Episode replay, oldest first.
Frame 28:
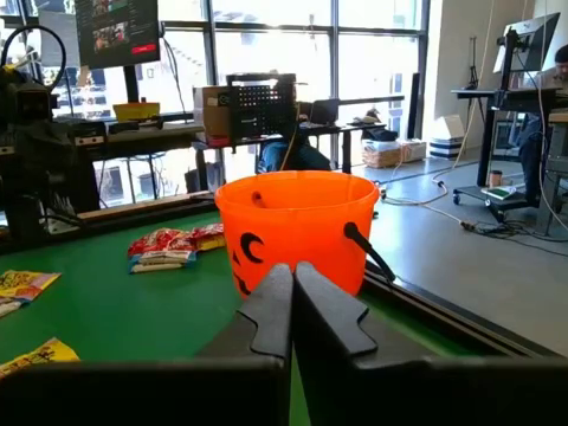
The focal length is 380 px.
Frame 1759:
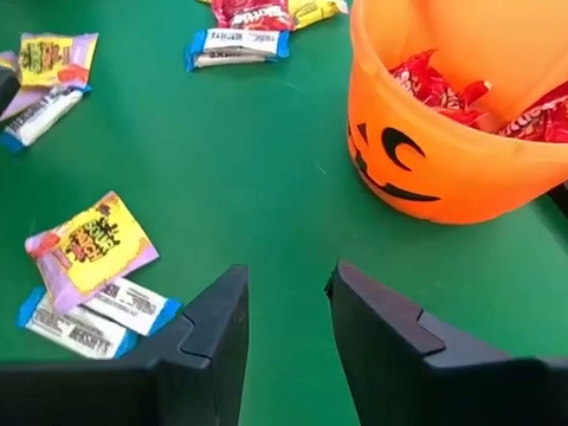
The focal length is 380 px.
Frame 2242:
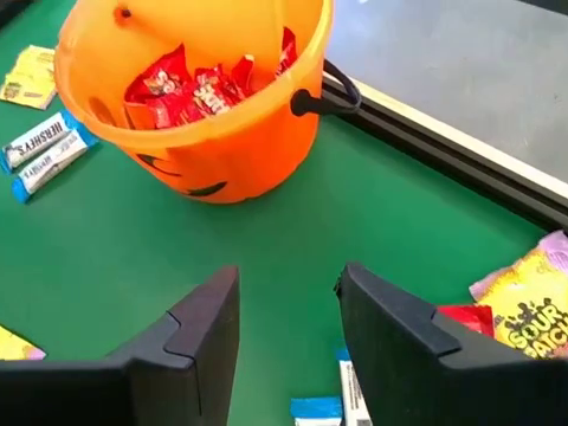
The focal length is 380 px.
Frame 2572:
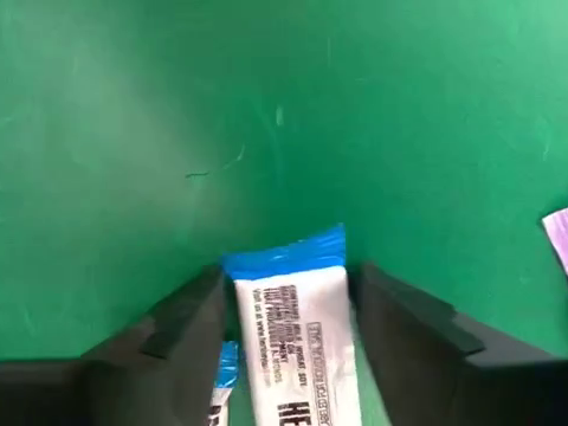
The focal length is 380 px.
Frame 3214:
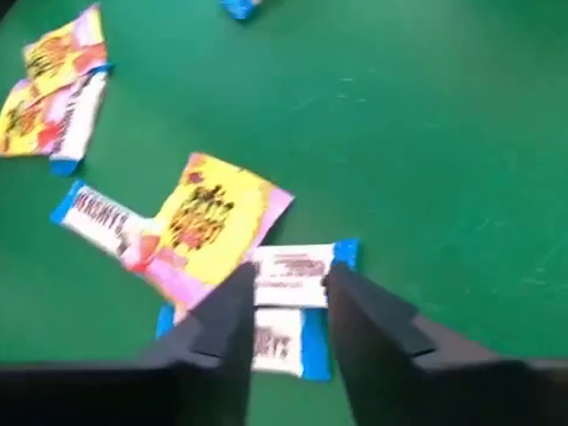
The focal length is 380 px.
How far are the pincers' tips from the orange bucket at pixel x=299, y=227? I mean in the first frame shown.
247 mm
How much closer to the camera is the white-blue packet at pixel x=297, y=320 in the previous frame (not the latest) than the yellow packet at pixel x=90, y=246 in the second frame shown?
199 mm
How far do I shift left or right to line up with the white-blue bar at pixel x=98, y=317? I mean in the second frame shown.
left 126 mm
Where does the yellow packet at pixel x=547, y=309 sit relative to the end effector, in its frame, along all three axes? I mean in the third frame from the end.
right 170 mm; down 84 mm; forward 105 mm
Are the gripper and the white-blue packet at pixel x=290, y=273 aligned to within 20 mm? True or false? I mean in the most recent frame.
false
